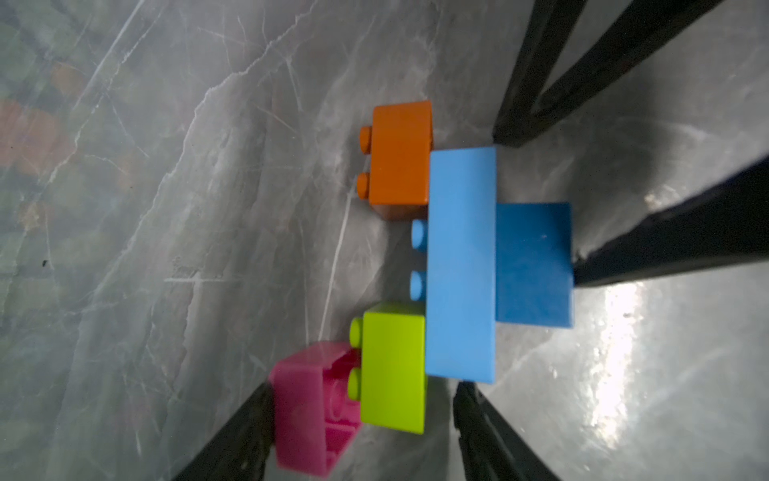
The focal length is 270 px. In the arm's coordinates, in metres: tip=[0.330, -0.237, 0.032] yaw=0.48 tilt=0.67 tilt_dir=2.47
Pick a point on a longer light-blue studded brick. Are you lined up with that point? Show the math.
Longer light-blue studded brick: pixel (460, 348)
Where the gripper would land, going straight down: (372, 394)
Error right in the image ≈ 0.031 m
Error up in the image ≈ 0.020 m
Image right, in the arm's axes = (cos(yaw), sin(yaw)) = (cos(0.48), sin(0.48)) = (0.887, 0.462)
Image up, in the arm's axes = (-sin(yaw), cos(yaw)) = (-0.462, 0.887)
Move = error right * image right + error up * image up = 0.031 * (0.887, 0.462) + 0.020 * (-0.462, 0.887) = (0.018, 0.032) m
New position = tip + move = (0.330, -0.237) + (0.018, 0.032) = (0.348, -0.205) m
Length of the move = sqrt(0.018^2 + 0.032^2) = 0.037 m
Lined up (within 0.02 m)? 0.037 >= 0.02, so no
